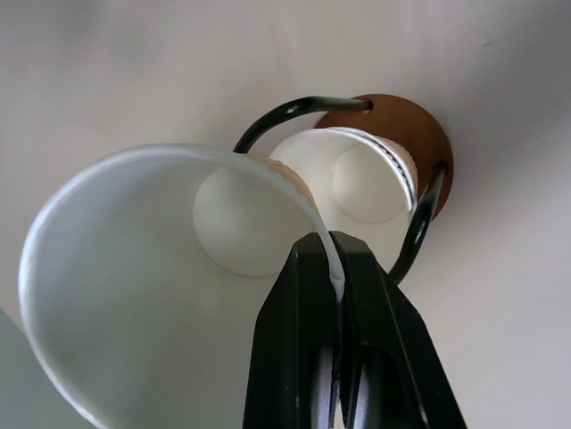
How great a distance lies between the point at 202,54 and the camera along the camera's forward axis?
11.48 inches

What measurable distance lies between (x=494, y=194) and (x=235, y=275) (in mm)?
184

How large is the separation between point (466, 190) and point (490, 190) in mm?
15

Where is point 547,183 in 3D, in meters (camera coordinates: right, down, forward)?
(0.165, -0.020, 0.219)

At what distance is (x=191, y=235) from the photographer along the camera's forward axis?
0.489 feet

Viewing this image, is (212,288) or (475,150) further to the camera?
(475,150)

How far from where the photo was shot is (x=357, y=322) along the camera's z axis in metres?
0.061

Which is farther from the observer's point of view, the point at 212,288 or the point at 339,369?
the point at 212,288

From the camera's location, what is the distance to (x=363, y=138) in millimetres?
179

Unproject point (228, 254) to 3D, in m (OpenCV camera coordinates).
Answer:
(-0.025, 0.017, 0.154)

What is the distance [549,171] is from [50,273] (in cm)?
26.1

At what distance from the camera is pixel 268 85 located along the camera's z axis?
276 millimetres

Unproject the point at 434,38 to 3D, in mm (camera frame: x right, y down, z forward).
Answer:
(96, -114, 223)

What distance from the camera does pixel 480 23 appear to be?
0.211 meters

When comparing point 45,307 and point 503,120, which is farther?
point 503,120

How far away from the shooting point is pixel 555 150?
213 millimetres

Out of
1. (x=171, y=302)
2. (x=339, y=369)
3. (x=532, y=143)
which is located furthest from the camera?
(x=532, y=143)

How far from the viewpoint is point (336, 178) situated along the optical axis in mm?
264

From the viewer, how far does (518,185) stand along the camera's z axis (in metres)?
0.226

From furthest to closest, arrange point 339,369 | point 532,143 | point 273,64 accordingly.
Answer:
point 273,64 → point 532,143 → point 339,369

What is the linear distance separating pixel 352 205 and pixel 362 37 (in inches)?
4.60

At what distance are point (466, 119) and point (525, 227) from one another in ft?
0.268

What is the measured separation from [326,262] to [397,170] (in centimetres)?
10.9
